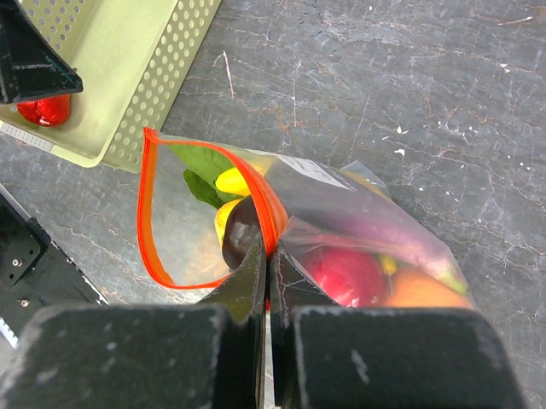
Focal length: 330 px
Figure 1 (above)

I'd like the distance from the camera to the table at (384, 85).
Around 37.7 centimetres
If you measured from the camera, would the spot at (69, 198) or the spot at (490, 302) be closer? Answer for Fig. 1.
The spot at (490, 302)
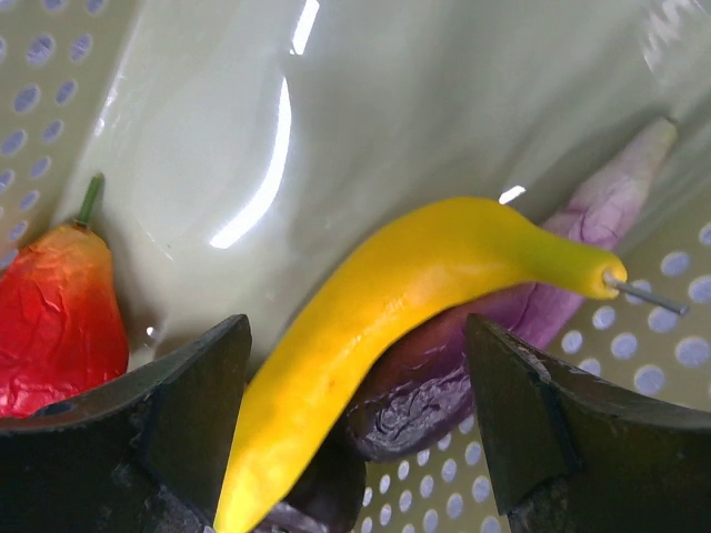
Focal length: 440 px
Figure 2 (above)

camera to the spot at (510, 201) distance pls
Around 16.1 centimetres
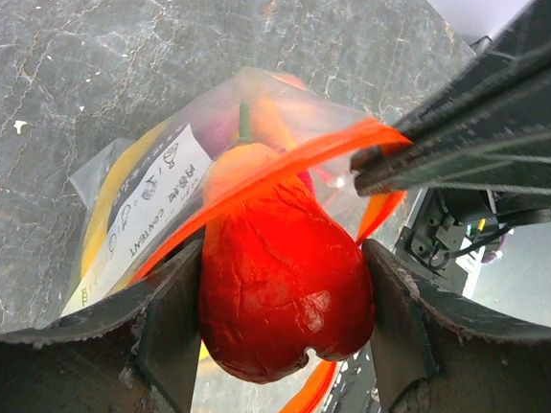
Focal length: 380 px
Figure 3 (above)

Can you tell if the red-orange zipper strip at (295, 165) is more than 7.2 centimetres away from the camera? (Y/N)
Y
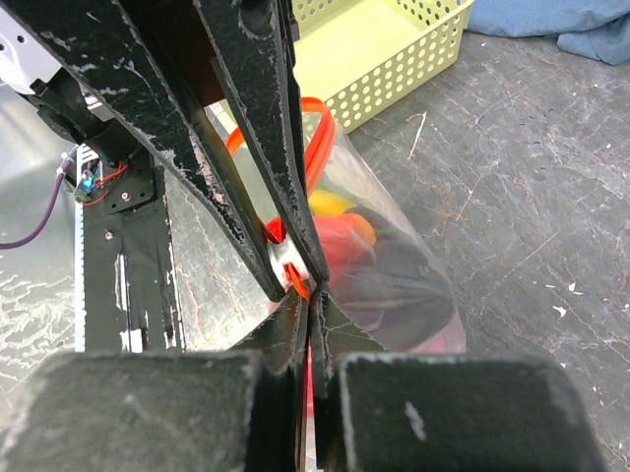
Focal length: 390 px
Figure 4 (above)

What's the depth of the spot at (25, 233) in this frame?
Around 50.8 centimetres
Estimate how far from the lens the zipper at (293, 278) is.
Around 11.5 centimetres
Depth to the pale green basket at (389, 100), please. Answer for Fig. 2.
Around 14.6 centimetres
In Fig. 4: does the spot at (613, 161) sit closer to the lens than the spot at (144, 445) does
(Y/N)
N
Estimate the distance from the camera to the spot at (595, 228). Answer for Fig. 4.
Around 35.5 centimetres
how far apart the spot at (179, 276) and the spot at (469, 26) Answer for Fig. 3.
Around 65.6 centimetres
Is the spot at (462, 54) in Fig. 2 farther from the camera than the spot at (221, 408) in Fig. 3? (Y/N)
N
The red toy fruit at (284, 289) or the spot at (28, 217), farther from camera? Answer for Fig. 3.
The spot at (28, 217)
